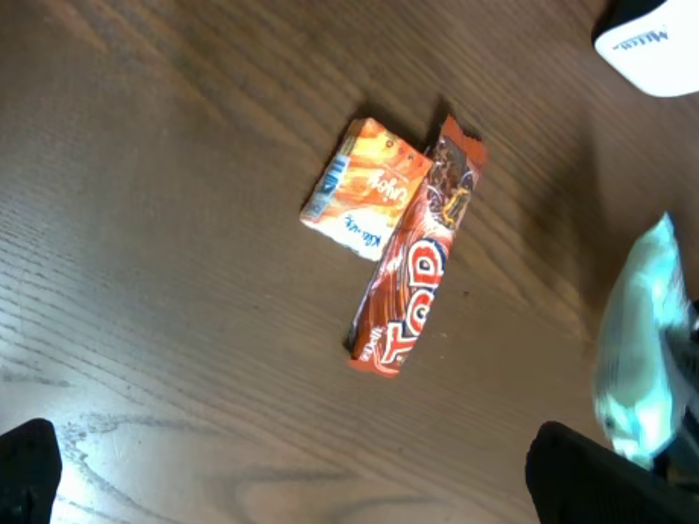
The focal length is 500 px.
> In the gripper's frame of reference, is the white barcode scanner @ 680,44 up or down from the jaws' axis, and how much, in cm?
up by 6.7 cm
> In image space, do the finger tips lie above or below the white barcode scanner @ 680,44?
below
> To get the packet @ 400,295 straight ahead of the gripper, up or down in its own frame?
down
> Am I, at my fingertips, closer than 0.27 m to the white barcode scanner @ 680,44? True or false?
false
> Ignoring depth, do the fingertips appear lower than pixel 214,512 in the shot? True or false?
false
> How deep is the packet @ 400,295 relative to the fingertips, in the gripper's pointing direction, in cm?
about 21.8 cm
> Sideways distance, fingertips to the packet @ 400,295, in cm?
right by 7.3 cm
